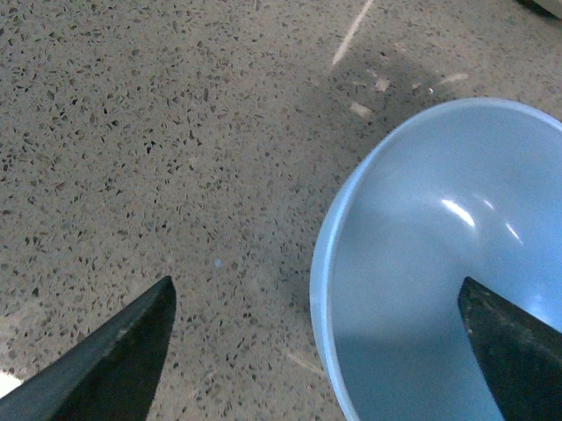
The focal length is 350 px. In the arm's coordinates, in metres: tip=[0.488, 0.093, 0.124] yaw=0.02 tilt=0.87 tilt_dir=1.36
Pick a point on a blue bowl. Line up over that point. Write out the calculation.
Blue bowl: at (455, 199)
Going straight down, the gripper lands at: (261, 303)
Error right in the picture ≈ 0.092 m
Error up in the picture ≈ 0.052 m
Picture right, in the arm's axes = (cos(yaw), sin(yaw)) = (cos(0.02), sin(0.02)) = (1.000, 0.020)
Picture up, in the arm's axes = (-sin(yaw), cos(yaw)) = (-0.020, 1.000)
Move = error right × picture right + error up × picture up = 0.092 × (1.000, 0.020) + 0.052 × (-0.020, 1.000) = (0.091, 0.054) m
Goal = tip + move = (0.488, 0.093) + (0.091, 0.054) = (0.579, 0.147) m
Distance to move = √(0.091² + 0.054²) = 0.106 m
Already lined up (within 0.02 m)? 0.106 ≥ 0.02, so no
